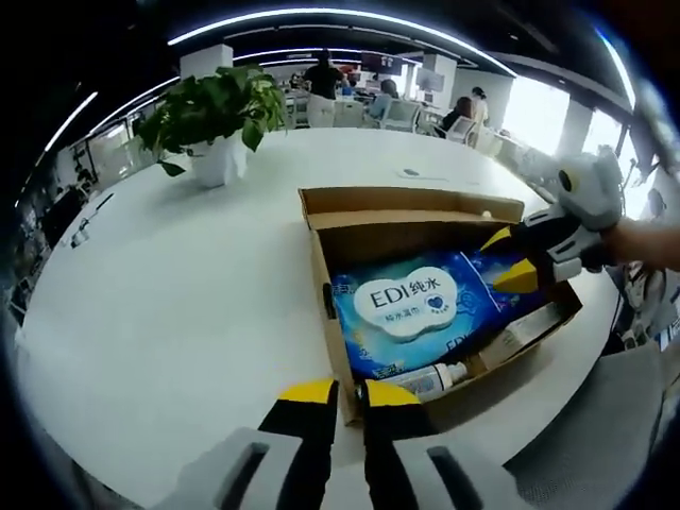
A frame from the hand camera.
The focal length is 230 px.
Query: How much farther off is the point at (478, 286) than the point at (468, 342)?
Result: 3.4 cm.
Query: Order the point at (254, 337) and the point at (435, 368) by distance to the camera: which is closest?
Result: The point at (435, 368).
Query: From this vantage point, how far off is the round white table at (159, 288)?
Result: 23.8 cm.
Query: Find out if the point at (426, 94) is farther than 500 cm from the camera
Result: No.
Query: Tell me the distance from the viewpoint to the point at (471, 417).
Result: 17.0 cm.
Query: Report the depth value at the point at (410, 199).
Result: 36.0 cm.
